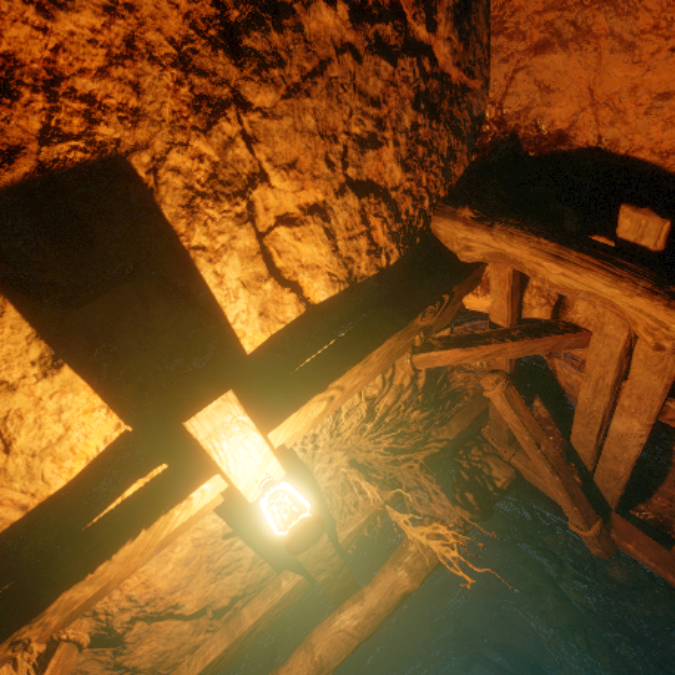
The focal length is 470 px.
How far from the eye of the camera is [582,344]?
3.35 m

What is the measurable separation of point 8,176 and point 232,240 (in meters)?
0.96

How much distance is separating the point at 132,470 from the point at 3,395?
92cm

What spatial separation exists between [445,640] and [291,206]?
420 inches

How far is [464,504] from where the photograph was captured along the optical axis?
4663 millimetres

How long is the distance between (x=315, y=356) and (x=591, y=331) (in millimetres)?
1938

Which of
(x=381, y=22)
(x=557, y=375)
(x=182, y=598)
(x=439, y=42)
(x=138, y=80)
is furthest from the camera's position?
(x=557, y=375)

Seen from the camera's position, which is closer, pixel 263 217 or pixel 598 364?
pixel 263 217

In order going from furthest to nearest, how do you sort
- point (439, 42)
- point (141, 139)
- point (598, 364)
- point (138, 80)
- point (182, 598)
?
point (182, 598), point (598, 364), point (439, 42), point (141, 139), point (138, 80)

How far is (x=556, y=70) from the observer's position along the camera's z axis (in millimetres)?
2779

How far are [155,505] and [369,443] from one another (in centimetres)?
190

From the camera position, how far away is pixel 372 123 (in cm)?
270

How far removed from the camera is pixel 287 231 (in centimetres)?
267

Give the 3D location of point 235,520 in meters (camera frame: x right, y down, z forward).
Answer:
(-0.79, 1.41, 3.68)

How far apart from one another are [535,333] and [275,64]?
244 centimetres

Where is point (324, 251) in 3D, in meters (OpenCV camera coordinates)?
(-0.08, -0.52, 2.87)

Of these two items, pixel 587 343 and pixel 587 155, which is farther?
pixel 587 343

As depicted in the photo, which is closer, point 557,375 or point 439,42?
point 439,42

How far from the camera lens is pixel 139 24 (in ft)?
5.51

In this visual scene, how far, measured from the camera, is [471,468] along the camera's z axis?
4.66m

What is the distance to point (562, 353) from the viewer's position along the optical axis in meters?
3.67

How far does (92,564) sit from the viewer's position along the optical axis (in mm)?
2445

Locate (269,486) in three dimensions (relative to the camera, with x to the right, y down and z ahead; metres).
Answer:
(-0.38, 0.83, 2.66)
